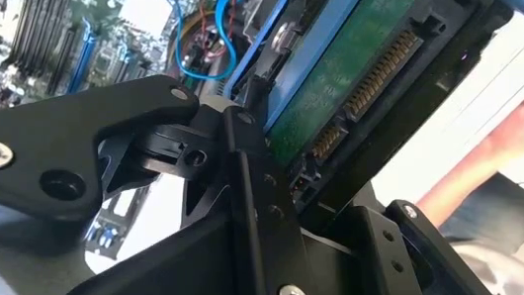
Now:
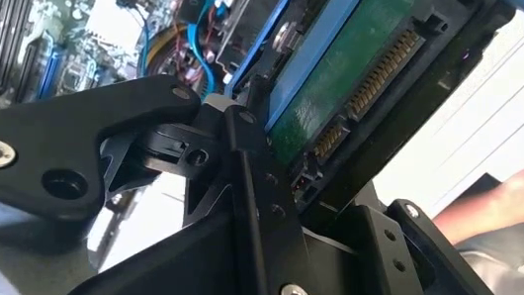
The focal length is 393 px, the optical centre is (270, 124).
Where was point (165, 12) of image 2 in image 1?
[189, 1]
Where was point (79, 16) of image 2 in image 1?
[113, 5]
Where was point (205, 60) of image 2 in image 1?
[228, 40]
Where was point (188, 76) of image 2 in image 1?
[209, 57]
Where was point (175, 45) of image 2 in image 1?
[200, 27]
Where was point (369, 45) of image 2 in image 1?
on the gripper
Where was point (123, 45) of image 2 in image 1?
[150, 30]
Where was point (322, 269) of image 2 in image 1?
on the gripper
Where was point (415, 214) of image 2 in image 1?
on the gripper
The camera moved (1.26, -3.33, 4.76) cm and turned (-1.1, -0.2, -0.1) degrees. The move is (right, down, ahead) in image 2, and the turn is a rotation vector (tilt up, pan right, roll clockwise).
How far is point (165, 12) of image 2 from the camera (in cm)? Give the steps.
Same point in image 1: (189, 1)
Lens distortion: small
With the camera's turn undone = (189, 1) rotated by (1.1, 0.2, 0.1) degrees = (190, -7)
Parallax in x = 190 - 165 = 25 px
Pixels from centre = 190 - 270 = -80 px
Depth = (focal length × move right - pixels from centre × move ahead) / parallax = (393 × 1.26 - (-80) × 4.76) / 25 = (495.18 - (-380.8)) / 25 = 875.98 / 25 = 35.0 cm
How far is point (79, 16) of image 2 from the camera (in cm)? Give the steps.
Same point in image 1: (113, 5)
Lens distortion: small
With the camera's turn undone = (113, 5) rotated by (1.1, 0.2, 0.1) degrees = (114, -3)
Parallax in x = 114 - 79 = 35 px
Pixels from centre = 114 - 270 = -156 px
Depth = (focal length × move right - pixels from centre × move ahead) / parallax = (393 × 1.26 - (-156) × 4.76) / 35 = (495.18 - (-742.56)) / 35 = 1237.74 / 35 = 35.4 cm
